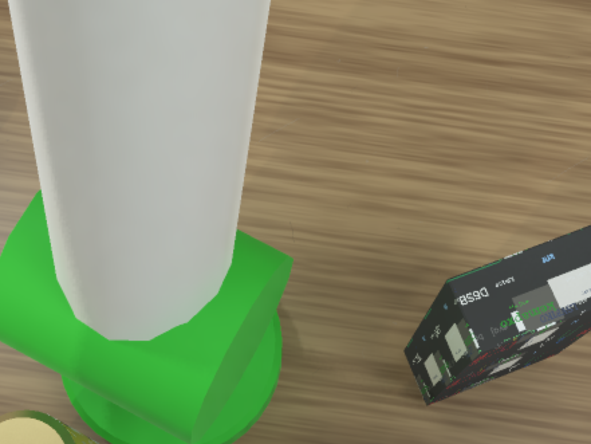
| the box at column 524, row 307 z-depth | 17.8 inches. |
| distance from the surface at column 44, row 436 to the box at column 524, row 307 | 9.0 inches. |
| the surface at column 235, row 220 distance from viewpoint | 15.9 inches. |
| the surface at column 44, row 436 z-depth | 18.7 inches. |
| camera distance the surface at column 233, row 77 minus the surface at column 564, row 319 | -6.0 inches. |
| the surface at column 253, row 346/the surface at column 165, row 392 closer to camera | The surface at column 165, row 392. |
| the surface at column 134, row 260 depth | 14.6 inches. |
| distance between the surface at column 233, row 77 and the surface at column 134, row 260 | 3.9 inches. |
